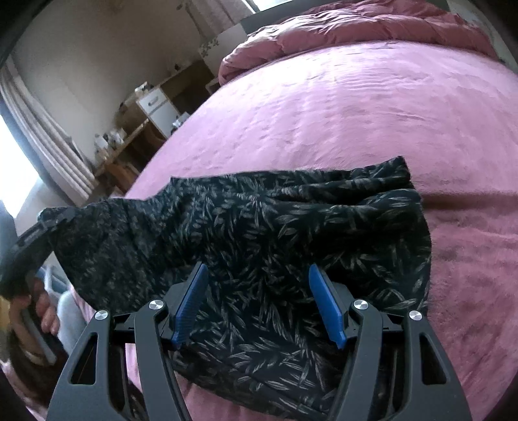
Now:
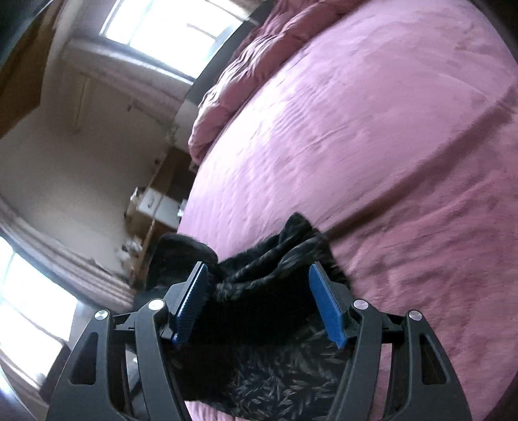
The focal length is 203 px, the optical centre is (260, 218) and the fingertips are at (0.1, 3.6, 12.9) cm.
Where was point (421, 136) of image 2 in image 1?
[497, 173]
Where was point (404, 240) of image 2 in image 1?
[474, 242]
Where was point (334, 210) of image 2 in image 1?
[419, 180]
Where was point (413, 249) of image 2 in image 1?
[479, 253]
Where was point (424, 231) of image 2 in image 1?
[488, 243]
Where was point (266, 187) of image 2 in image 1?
[329, 123]
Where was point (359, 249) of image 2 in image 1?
[436, 229]
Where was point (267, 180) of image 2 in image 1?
[331, 118]
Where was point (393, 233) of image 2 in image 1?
[465, 231]
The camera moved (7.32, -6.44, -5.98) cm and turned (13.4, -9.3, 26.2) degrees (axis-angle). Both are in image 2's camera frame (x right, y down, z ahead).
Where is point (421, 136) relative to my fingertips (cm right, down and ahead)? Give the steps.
Match in image 1: (497, 173)
Lens distortion: too large to triangulate
Depth ≈ 13.2 cm
Right of the camera ≈ 15.1 cm
Down from the camera ≈ -7.7 cm
Offset = (right, down, depth) - fingertips = (15.1, -7.7, 13.2) - (0.1, 3.6, 12.9) = (15.0, -11.3, 0.3) cm
Between the fingers? no
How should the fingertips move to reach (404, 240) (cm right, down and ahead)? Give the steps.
Match in image 1: (474, 242)
Lens distortion: too large to triangulate
Depth ≈ 12.2 cm
Right of the camera ≈ 10.8 cm
Down from the camera ≈ 1.6 cm
Offset = (right, down, depth) - fingertips = (10.8, 1.6, 12.2) - (0.1, 3.6, 12.9) = (10.7, -2.0, -0.7) cm
Between the fingers? no
